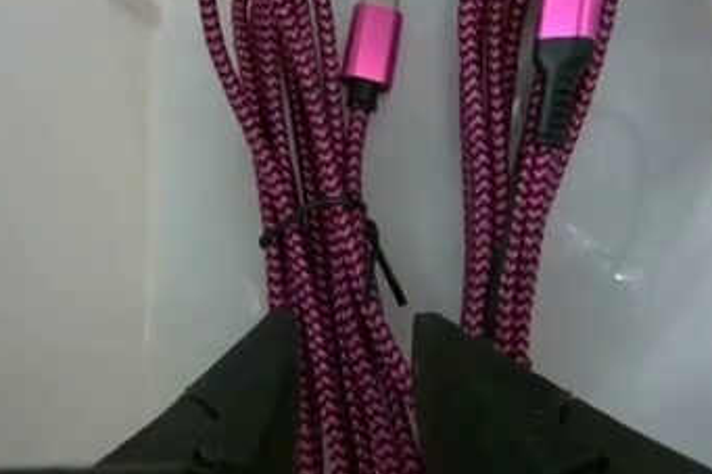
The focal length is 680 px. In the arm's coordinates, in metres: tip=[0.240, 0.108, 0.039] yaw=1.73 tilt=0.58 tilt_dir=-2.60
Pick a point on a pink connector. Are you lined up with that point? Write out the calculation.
Pink connector: pixel (378, 17)
Going straight down, the gripper lands at: (372, 340)
Offset right in the image ≈ 0.002 m
Offset up in the image ≈ 0.063 m
Image right, in the arm's axes = (cos(yaw), sin(yaw)) = (cos(1.73), sin(1.73)) = (-0.159, 0.987)
Image up, in the arm's axes = (-sin(yaw), cos(yaw)) = (-0.987, -0.159)
Move = offset right * image right + offset up * image up = 0.002 * (-0.159, 0.987) + 0.063 * (-0.987, -0.159) = (-0.062, -0.008) m
Target = tip + move = (0.240, 0.108) + (-0.062, -0.008) = (0.178, 0.100) m
Distance to move = sqrt((-0.062)^2 + (-0.008)^2) = 0.063 m
Lined up (within 0.02 m)? 0.063 >= 0.02, so no
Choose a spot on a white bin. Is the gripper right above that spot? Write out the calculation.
White bin: pixel (38, 278)
Going straight down, the gripper lands at: (372, 340)
Offset right in the image ≈ -0.061 m
Offset up in the image ≈ 0.011 m
Image right, in the arm's axes = (cos(yaw), sin(yaw)) = (cos(1.73), sin(1.73)) = (-0.159, 0.987)
Image up, in the arm's axes = (-sin(yaw), cos(yaw)) = (-0.987, -0.159)
Move = offset right * image right + offset up * image up = -0.061 * (-0.159, 0.987) + 0.011 * (-0.987, -0.159) = (-0.001, -0.062) m
Target = tip + move = (0.240, 0.108) + (-0.001, -0.062) = (0.239, 0.046) m
Distance to move = sqrt((-0.001)^2 + (-0.062)^2) = 0.062 m
Lined up (within 0.02 m)? 0.062 >= 0.02, so no
